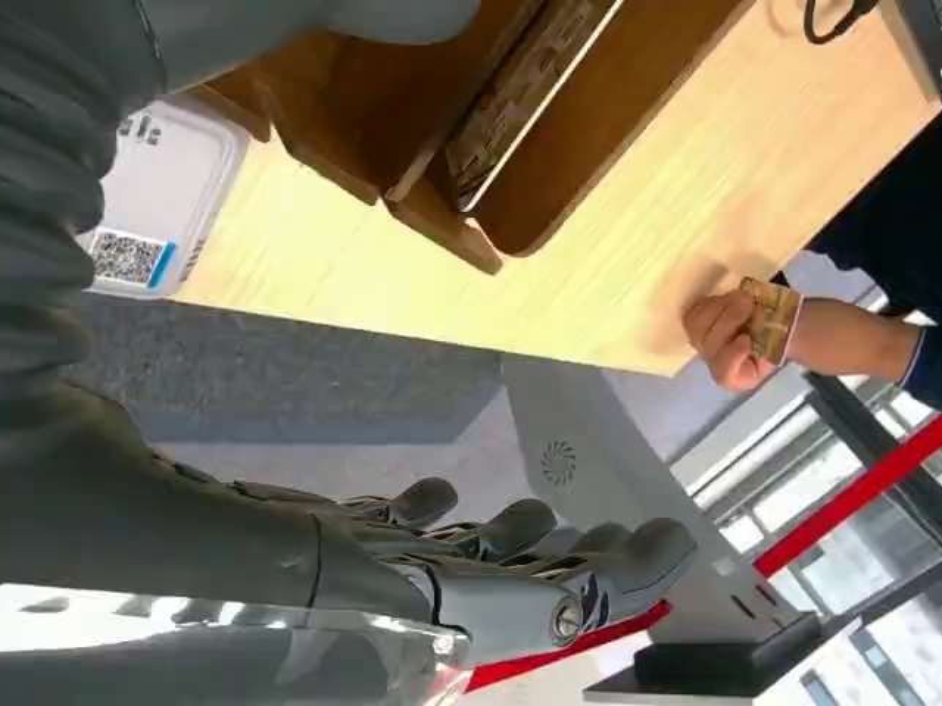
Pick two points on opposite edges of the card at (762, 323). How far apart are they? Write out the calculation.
Physical span ≈ 6.1 cm
Edge pixels: (755, 356), (772, 283)
Span in pixels = √((772 - 755)² + (356 - 283)²) = 75 px
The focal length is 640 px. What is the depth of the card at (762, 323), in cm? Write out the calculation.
Distance from the camera = focal length × physical span / span in pixels = 640 × 6.1 / 75 = 52.1 cm
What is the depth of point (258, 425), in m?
1.610
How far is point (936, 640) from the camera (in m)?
3.085
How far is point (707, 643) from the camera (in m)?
1.067
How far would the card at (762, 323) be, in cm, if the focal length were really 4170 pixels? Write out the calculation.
Distance from the camera = focal length × physical span / span in pixels = 4170 × 6.1 / 75 = 339.2 cm
